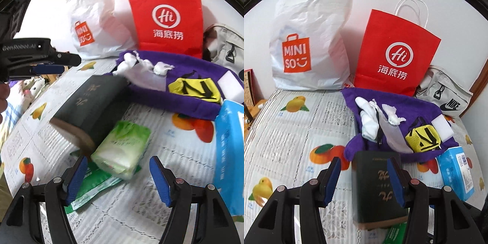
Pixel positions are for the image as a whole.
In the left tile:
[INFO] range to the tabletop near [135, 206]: 11 centimeters
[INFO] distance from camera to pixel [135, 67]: 24 centimeters
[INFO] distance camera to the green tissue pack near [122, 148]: 13 centimeters
